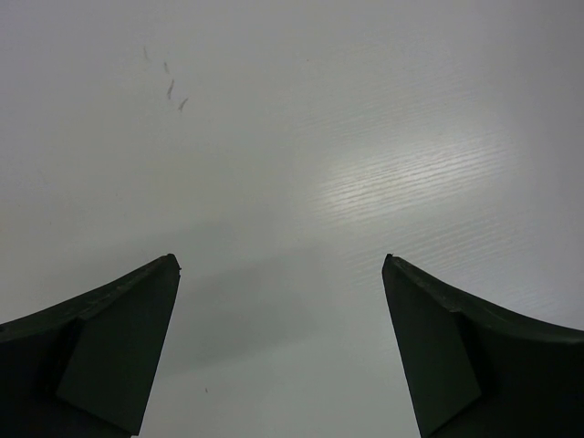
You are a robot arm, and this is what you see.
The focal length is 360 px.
Can you tell if the spot at (186, 421) is more than 700 mm away from the camera? Write 1 for yes and 0 for no.

0

depth from camera for the spot at (231, 242)

322 mm

The spot at (148, 312) is how far from the camera?

120 mm

Let me know whether the spot at (158, 405) is farther from the camera than 100 mm. Write 1 for yes and 0 for no.

1

What's the camera depth reading for the spot at (386, 327)?

323 mm

How far is the spot at (379, 46) from where the picture was taken?

321 mm

Check: the spot at (252, 245) nearer than 610 mm to camera? Write 1 for yes and 0 for no.

1

